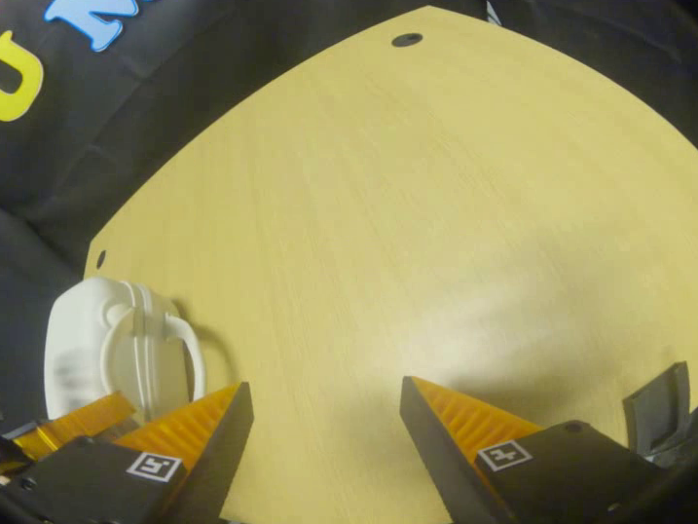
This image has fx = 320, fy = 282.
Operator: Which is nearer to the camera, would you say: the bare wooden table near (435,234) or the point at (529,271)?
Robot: Pretty sure it's the point at (529,271).
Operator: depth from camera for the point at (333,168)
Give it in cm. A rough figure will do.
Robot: About 36 centimetres.
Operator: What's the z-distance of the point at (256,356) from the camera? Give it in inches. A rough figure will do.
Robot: That's 12 inches.
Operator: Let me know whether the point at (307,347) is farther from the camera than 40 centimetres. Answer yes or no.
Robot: no
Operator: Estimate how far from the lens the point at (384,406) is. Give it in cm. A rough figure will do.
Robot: Somewhere near 23 centimetres.
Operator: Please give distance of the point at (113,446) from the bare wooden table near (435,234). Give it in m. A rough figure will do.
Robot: It's about 0.27 metres.
